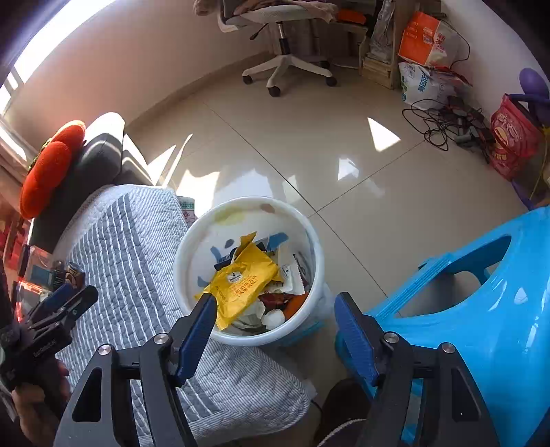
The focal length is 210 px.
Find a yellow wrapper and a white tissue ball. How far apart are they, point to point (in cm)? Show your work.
Yellow wrapper: pixel (237, 284), depth ≈ 27.7 cm
White tissue ball: pixel (274, 318), depth ≈ 28.7 cm
Difference across the image ≈ 7.1 cm
Depth difference = 28.7 − 27.7 = 1.0 cm
Total distance = √(difference across the image² + depth difference²) = √(7.1² + 1.0²) = 7.2 cm
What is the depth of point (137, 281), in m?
0.31
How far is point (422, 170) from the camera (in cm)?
59.9
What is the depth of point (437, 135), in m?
0.65
